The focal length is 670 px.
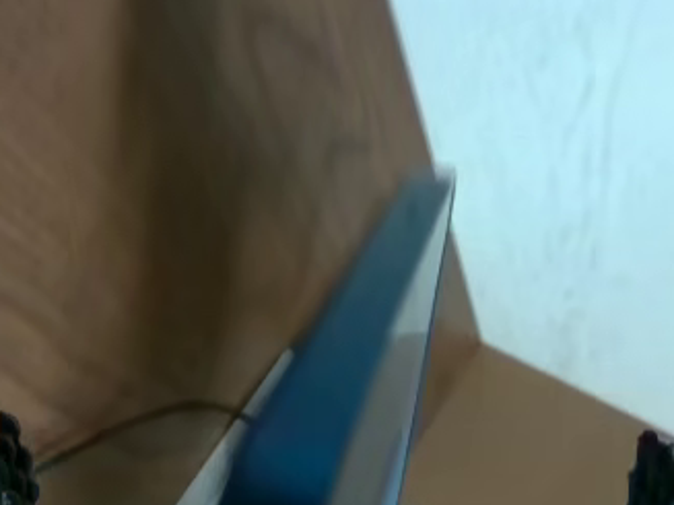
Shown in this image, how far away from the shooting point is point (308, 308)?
54.0 cm

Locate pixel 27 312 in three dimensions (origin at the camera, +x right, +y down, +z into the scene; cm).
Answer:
(-15.0, 2.9, 32.4)

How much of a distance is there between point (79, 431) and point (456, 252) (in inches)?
18.59

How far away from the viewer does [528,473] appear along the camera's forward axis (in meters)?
0.843

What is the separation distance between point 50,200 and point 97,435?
16.4cm

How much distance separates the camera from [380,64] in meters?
0.477

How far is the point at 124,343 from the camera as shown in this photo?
38.7cm

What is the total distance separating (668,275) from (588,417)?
0.379m

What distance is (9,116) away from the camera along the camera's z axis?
27.6cm

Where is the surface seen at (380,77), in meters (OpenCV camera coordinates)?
(0.031, -0.127, 0.485)

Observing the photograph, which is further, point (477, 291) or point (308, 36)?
point (477, 291)

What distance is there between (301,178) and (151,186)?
0.131 m

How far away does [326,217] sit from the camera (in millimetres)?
506

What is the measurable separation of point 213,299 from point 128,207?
0.109 metres

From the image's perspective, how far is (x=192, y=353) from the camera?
44.3cm

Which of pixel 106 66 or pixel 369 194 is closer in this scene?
pixel 106 66

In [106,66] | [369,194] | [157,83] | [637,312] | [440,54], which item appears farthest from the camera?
[637,312]

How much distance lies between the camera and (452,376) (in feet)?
3.020

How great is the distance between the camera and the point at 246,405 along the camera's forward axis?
0.525 meters

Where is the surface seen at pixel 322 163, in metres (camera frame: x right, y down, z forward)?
(-0.010, -0.063, 0.472)

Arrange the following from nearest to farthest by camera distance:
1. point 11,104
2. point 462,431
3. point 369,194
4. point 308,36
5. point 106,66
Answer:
point 11,104
point 106,66
point 308,36
point 369,194
point 462,431

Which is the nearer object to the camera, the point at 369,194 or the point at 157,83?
the point at 157,83

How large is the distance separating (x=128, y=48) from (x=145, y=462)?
0.277 m
